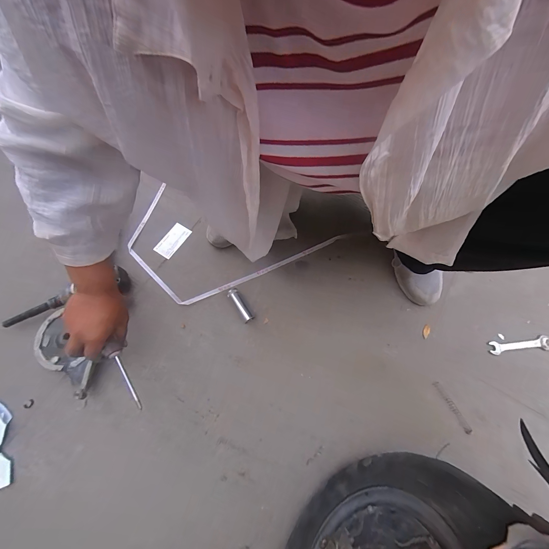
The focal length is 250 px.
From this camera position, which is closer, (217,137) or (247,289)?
(217,137)

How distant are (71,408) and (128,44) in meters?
0.594

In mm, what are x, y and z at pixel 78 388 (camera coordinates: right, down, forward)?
(-357, 209, 450)

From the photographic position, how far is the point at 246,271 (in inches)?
22.70

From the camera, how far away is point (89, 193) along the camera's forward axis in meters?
0.291

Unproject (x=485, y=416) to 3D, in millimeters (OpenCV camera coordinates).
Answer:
(412, 278, 482)

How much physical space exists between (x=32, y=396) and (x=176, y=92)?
0.626 m

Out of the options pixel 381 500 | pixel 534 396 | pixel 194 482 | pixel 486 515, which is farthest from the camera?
pixel 534 396

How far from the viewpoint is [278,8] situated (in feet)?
0.493

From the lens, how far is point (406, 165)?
0.191 metres

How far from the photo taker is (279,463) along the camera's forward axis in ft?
1.474

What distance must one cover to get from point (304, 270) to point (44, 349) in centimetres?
55.3

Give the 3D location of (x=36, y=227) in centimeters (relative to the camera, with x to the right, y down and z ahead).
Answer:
(-30.4, -6.1, 31.5)

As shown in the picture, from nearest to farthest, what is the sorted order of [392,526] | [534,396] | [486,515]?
[486,515]
[392,526]
[534,396]

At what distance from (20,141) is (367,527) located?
1.959 ft

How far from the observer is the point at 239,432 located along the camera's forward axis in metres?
0.464

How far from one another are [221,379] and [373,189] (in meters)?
0.446

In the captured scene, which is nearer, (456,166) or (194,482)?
(456,166)

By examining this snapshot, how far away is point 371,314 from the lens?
55.6 centimetres

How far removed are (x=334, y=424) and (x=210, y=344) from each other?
0.293 meters

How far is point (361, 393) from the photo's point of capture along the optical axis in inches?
19.50

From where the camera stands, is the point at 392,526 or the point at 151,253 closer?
the point at 392,526

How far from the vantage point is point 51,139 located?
9.40 inches
